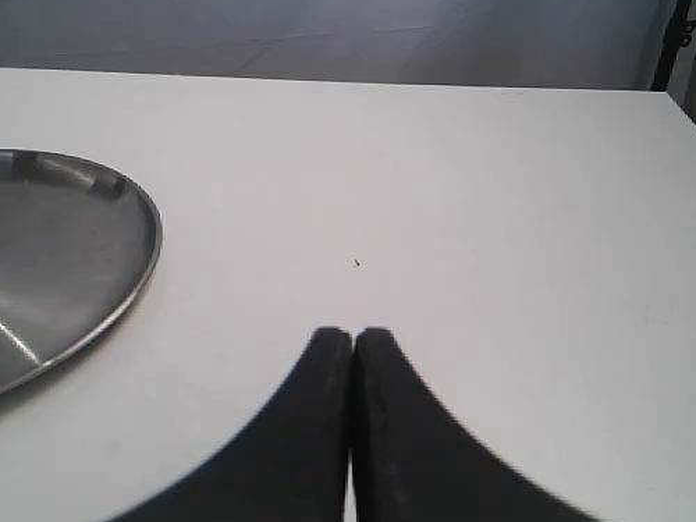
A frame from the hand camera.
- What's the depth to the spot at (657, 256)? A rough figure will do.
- 44 cm.
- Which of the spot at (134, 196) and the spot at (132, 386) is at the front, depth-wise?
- The spot at (132, 386).
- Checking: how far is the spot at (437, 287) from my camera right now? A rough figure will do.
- 41 cm.
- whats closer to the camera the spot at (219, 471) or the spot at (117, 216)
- The spot at (219, 471).
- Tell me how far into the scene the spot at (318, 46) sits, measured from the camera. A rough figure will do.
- 94 cm.
